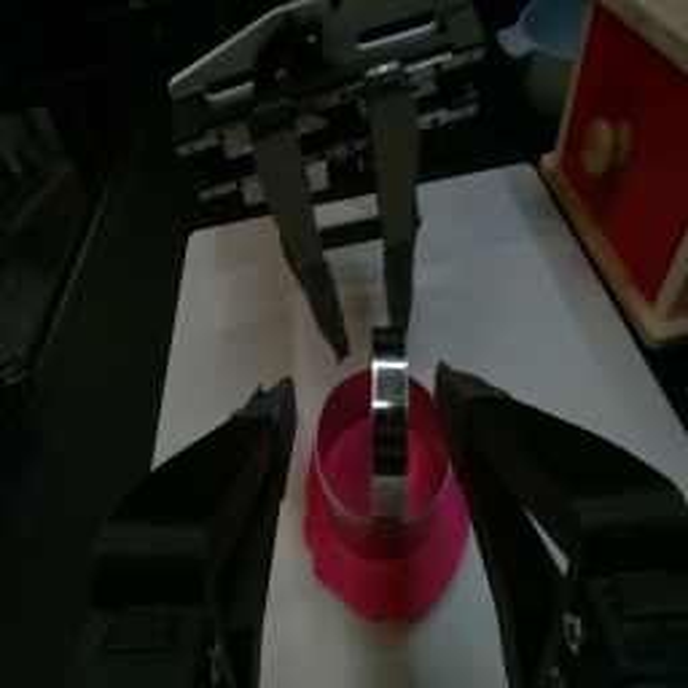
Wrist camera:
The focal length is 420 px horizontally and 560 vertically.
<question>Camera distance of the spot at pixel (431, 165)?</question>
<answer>37.1 centimetres.</answer>
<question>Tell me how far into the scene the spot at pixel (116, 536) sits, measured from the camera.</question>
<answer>7.1 centimetres.</answer>
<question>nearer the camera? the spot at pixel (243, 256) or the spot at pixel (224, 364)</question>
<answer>The spot at pixel (224, 364).</answer>
